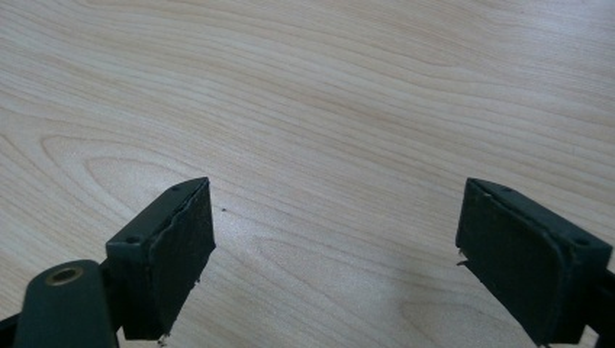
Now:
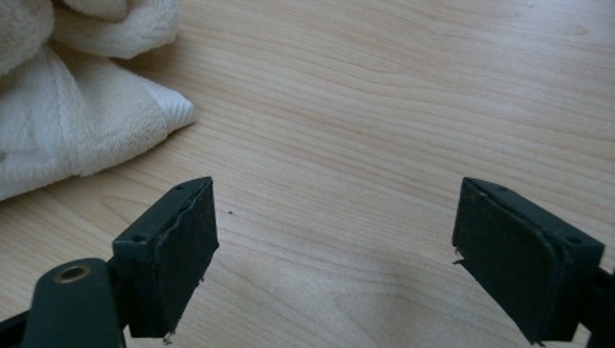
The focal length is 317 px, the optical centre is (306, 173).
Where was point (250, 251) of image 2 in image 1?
[308, 254]
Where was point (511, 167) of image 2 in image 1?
[583, 171]
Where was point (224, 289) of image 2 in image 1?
[282, 293]
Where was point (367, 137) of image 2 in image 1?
[425, 134]
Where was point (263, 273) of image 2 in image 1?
[322, 277]
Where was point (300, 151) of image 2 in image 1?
[355, 148]
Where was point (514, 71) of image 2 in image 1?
[582, 65]
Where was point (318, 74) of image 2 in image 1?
[369, 66]
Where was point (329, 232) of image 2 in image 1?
[390, 236]
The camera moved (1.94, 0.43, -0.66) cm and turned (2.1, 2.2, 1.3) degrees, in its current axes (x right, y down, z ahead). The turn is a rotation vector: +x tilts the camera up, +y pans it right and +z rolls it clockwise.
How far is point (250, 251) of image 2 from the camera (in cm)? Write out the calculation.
In image 1: (308, 254)
Lens distortion: small
Corrected for the turn = (308, 254) rotated by (-2.1, -2.2, -1.3) degrees = (298, 267)
Disparity in x = 298 - 250 = 48 px
Pixels from centre = 298 - 306 = -8 px
Depth = (focal length * move right - pixels from centre * move ahead) / disparity = (317 * 1.94 - (-8) * (-0.66)) / 48 = (614.98 - 5.28) / 48 = 609.7 / 48 = 12.7 cm
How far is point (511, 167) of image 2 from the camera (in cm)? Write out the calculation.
In image 1: (583, 171)
Lens distortion: small
Corrected for the turn = (583, 171) rotated by (-2.1, -2.2, -1.3) degrees = (562, 177)
Disparity in x = 562 - 511 = 51 px
Pixels from centre = 562 - 306 = 256 px
Depth = (focal length * move right - pixels from centre * move ahead) / disparity = (317 * 1.94 - 256 * (-0.66)) / 51 = (614.98 - (-168.96)) / 51 = 783.94 / 51 = 15.4 cm
